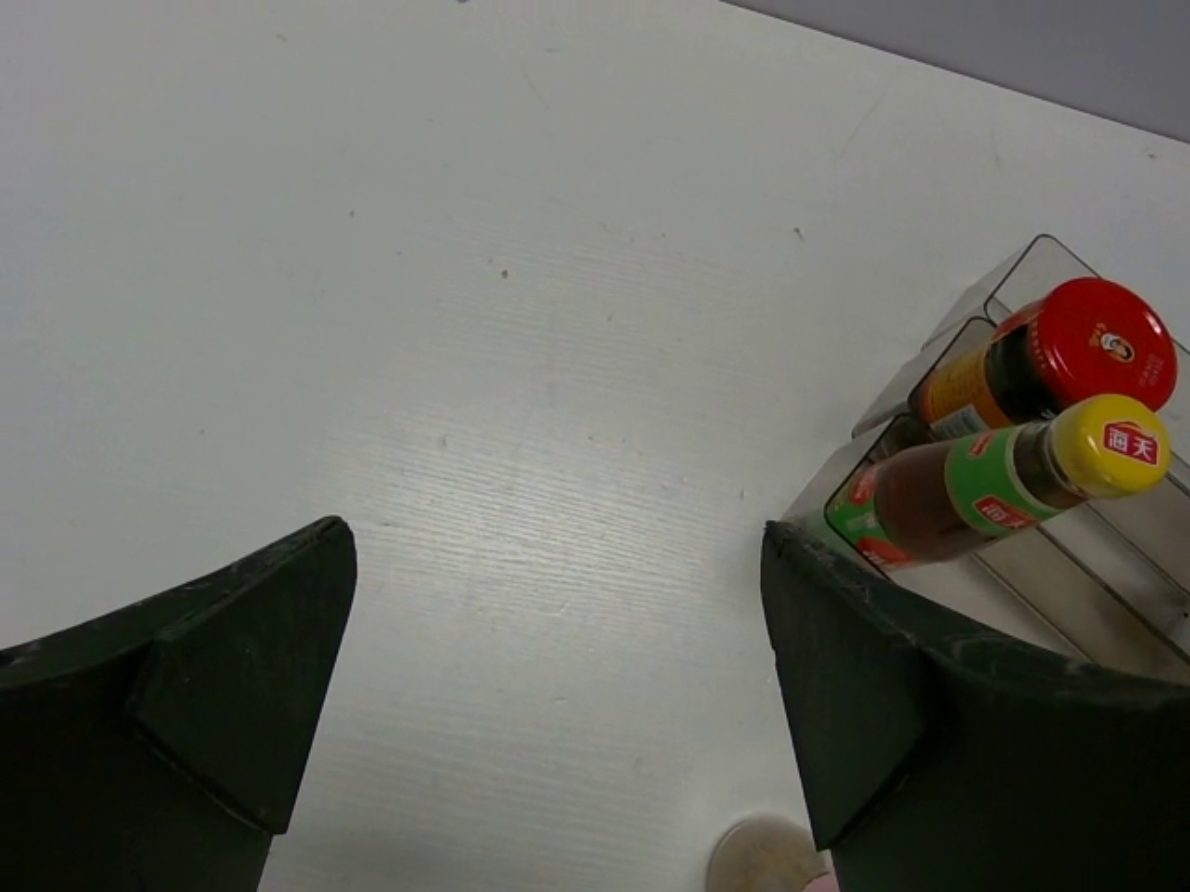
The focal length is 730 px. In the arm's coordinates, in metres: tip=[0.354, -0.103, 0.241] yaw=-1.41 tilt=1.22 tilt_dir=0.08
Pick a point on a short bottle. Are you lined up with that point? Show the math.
Short bottle: at (943, 500)
Where the gripper would land if lowered vertically: (477, 629)
Gap right in the image ≈ 0.171 m
Gap up in the image ≈ 0.042 m
Image right, in the arm's axes = (cos(yaw), sin(yaw)) = (cos(-1.41), sin(-1.41)) = (0.160, -0.987)
Image up, in the arm's axes = (-sin(yaw), cos(yaw)) = (0.987, 0.160)
Move = gap right × image right + gap up × image up = 0.171 × (0.160, -0.987) + 0.042 × (0.987, 0.160) = (0.069, -0.162) m
Goal = tip + move = (0.354, -0.103) + (0.069, -0.162) = (0.423, -0.265) m
Length of the move = √(0.069² + (-0.162)²) = 0.176 m
Lined up (within 0.02 m)? 0.176 ≥ 0.02, so no
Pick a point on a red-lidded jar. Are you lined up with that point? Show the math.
Red-lidded jar: at (1088, 342)
Where the gripper would land if lowered vertically: (477, 629)
Gap right in the image ≈ 0.240 m
Gap up in the image ≈ 0.110 m
Image right, in the arm's axes = (cos(yaw), sin(yaw)) = (cos(-1.41), sin(-1.41)) = (0.160, -0.987)
Image up, in the arm's axes = (-sin(yaw), cos(yaw)) = (0.987, 0.160)
Move = gap right × image right + gap up × image up = 0.240 × (0.160, -0.987) + 0.110 × (0.987, 0.160) = (0.147, -0.219) m
Goal = tip + move = (0.354, -0.103) + (0.147, -0.219) = (0.501, -0.322) m
Length of the move = √(0.147² + (-0.219)²) = 0.264 m
Lined up (within 0.02 m)? 0.264 ≥ 0.02, so no
